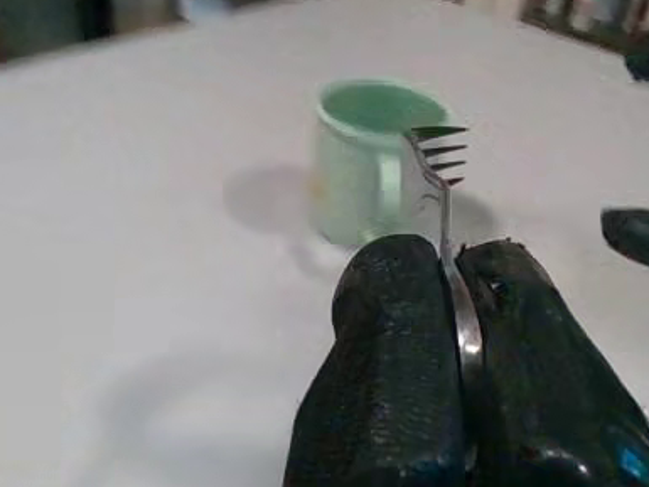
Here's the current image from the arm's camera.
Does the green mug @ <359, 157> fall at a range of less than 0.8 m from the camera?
yep

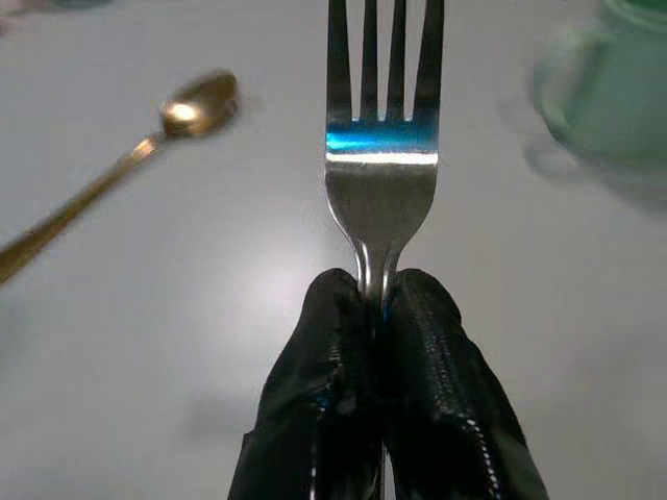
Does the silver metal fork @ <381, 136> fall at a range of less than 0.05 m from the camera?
nope

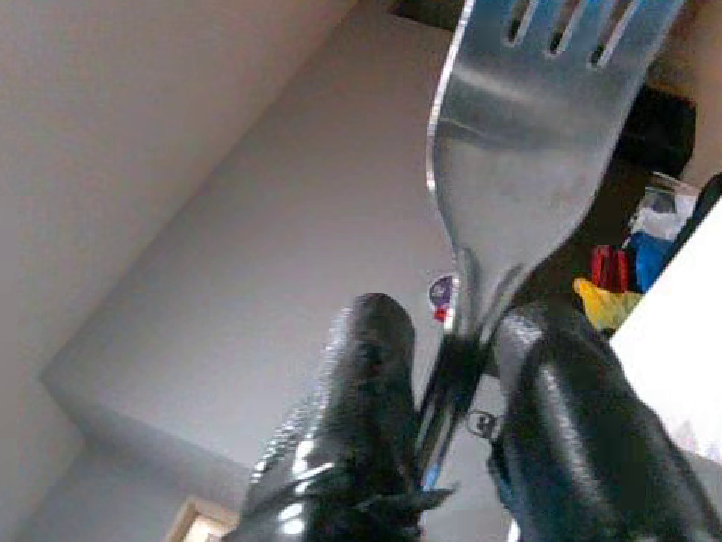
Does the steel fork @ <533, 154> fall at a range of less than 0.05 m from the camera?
nope

